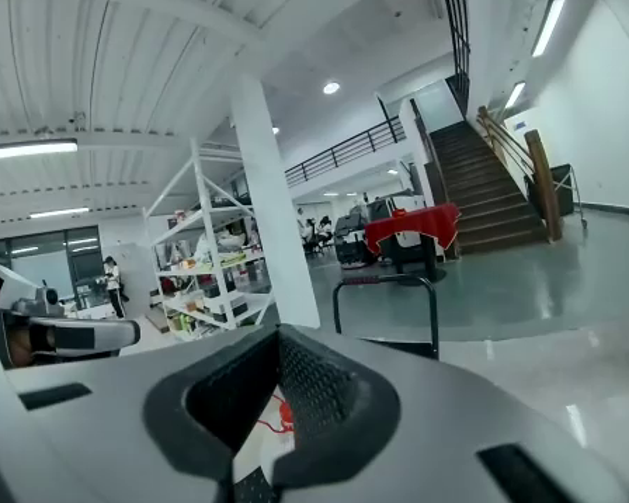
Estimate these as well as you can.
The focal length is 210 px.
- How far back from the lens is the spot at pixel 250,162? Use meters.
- 1.548 m
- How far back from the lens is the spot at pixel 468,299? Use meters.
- 1.577 m
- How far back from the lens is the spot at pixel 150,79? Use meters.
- 1.209 m
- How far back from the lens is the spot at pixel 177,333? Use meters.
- 2.363 m
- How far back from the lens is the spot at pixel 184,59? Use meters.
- 1.180 m
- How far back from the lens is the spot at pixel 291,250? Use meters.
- 1.660 m
